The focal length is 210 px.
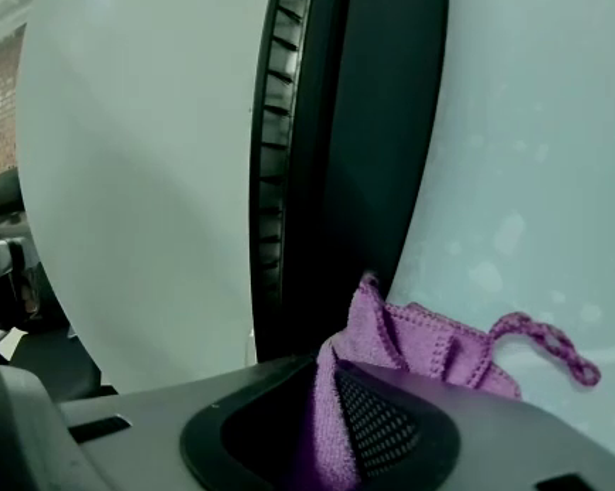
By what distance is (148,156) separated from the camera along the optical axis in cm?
17.5

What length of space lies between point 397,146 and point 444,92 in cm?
3.8

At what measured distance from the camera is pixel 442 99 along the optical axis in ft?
0.28

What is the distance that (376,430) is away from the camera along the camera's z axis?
2.47 inches

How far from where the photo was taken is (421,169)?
3.93 inches

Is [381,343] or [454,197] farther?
[381,343]

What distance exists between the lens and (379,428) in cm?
6.2

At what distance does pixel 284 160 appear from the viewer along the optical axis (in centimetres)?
10.5

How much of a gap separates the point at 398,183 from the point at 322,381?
106 mm

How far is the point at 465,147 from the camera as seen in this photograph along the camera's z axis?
0.06 m

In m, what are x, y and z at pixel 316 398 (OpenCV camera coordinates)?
(0.003, 0.076, 0.092)

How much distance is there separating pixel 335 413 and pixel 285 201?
10.9 centimetres

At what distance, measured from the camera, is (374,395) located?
6.6 cm

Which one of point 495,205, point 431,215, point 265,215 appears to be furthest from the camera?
point 265,215

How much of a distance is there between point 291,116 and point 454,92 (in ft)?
0.24

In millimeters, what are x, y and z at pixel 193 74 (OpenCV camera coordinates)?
(-101, -146, 148)
